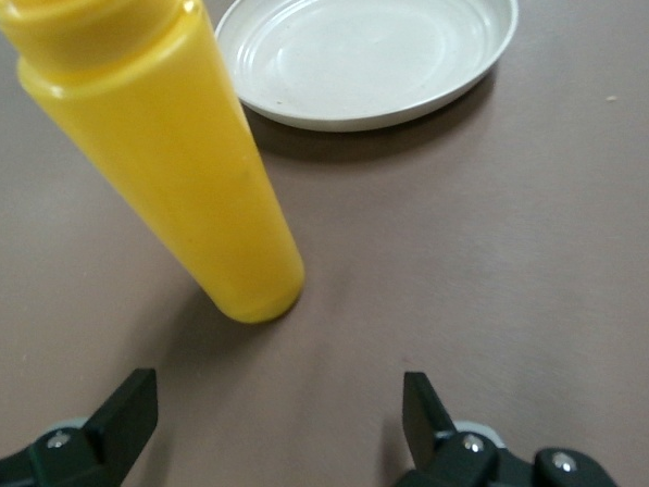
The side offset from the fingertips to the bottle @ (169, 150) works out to 25 mm left.
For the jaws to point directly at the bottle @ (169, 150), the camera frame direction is up.
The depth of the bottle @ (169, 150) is 105 mm.
